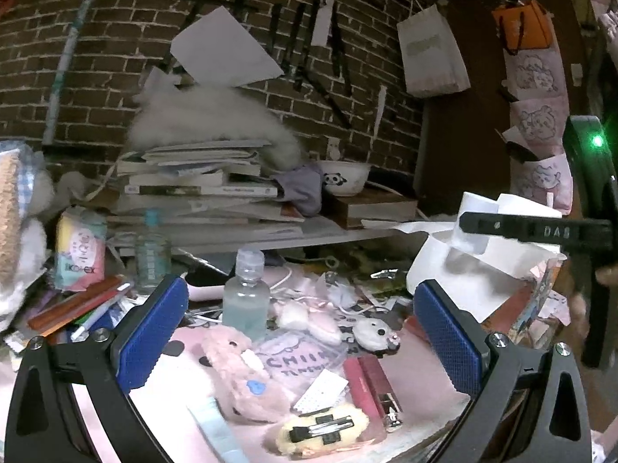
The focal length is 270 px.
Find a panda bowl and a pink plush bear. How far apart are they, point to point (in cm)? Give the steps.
Panda bowl: at (343, 178), depth: about 48.9 cm
Pink plush bear: at (257, 397), depth: about 15.0 cm
Gap in the image plane: about 20.8 cm
Depth gap = 48.9 - 15.0 = 33.9 cm
Total distance = sqrt(gap in the image plane^2 + depth gap^2) = sqrt(20.8^2 + 33.9^2) = 39.8 cm
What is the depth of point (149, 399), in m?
0.149
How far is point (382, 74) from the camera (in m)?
0.823
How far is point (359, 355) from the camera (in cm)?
26.4
